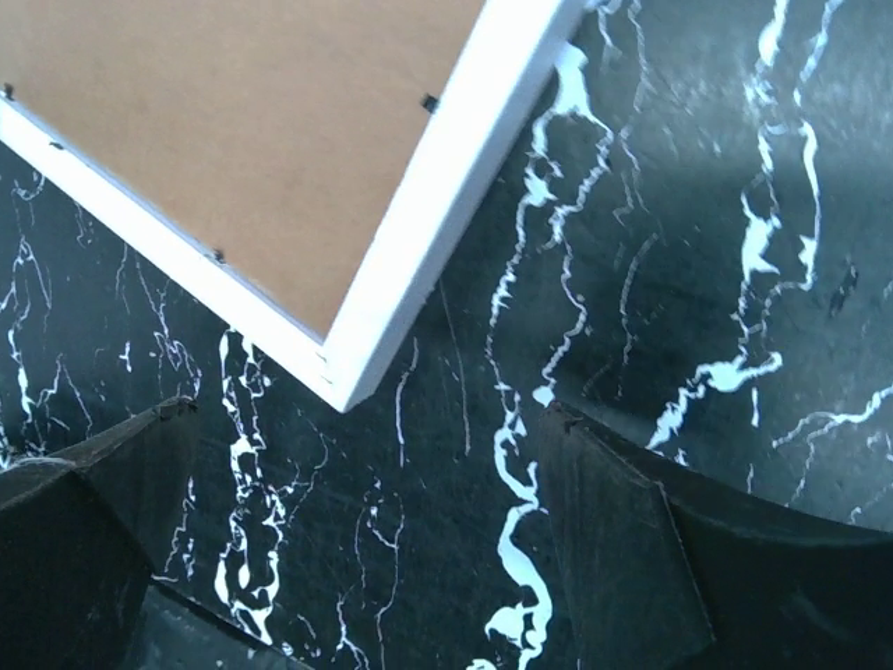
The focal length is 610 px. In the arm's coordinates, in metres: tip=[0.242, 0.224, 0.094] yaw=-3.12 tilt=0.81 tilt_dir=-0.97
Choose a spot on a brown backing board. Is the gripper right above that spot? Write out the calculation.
Brown backing board: pixel (239, 105)
Where the gripper would land: (481, 347)
Gap right in the picture ≈ -0.088 m
Gap up in the picture ≈ 0.086 m
Picture right, in the arm's axes = (cos(yaw), sin(yaw)) = (cos(-3.12), sin(-3.12)) = (-1.000, -0.022)
Picture up, in the arm's axes = (-sin(yaw), cos(yaw)) = (0.022, -1.000)
Move = gap right × picture right + gap up × picture up = -0.088 × (-1.000, -0.022) + 0.086 × (0.022, -1.000) = (0.090, -0.084) m
New position = tip + move = (0.242, 0.224) + (0.090, -0.084) = (0.332, 0.140) m
Length of the move = √(0.090² + (-0.084)²) = 0.123 m
Lined up (within 0.02 m)? 0.123 ≥ 0.02, so no
